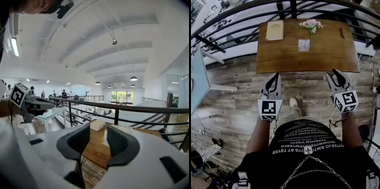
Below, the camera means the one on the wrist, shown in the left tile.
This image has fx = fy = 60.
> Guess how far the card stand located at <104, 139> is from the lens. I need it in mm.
404 mm
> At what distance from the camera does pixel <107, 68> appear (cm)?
456.5 cm
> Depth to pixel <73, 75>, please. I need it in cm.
482.2 cm
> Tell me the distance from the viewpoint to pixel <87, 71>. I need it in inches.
221.7 in
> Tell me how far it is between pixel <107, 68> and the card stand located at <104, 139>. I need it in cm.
505.2 cm
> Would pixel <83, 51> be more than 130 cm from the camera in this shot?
yes
